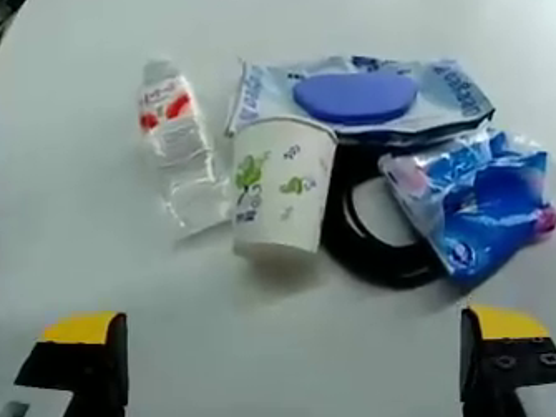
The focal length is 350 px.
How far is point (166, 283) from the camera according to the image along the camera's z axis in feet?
0.797

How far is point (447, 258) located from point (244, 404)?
6.21 inches

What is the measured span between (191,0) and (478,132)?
1.366 ft

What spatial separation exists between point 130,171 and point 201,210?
98mm

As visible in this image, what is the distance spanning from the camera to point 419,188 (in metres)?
0.217

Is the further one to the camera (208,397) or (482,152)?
(482,152)

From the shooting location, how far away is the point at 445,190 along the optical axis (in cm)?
20.4

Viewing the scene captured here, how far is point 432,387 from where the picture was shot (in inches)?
7.55

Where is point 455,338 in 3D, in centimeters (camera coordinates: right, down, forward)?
(11.8, 9.2, 20.5)

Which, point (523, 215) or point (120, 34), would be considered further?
point (120, 34)

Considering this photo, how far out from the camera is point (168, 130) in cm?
24.0

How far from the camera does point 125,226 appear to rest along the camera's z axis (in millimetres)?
268

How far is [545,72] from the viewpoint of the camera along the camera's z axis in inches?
12.32

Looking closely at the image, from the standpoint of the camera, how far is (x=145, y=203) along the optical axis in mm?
276

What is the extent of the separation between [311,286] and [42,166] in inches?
11.55

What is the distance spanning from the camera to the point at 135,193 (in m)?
0.282

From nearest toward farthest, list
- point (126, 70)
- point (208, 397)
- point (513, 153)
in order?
point (208, 397) < point (513, 153) < point (126, 70)

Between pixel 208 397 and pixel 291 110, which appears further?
pixel 291 110

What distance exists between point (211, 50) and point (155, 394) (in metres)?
0.344

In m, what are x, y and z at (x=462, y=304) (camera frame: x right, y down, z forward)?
(0.127, 0.071, 0.215)

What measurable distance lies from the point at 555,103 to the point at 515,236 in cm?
20.8

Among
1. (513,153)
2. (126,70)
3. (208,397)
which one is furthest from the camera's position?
(126,70)

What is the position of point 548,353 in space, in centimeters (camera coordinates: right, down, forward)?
(7.5, 4.4, 7.1)
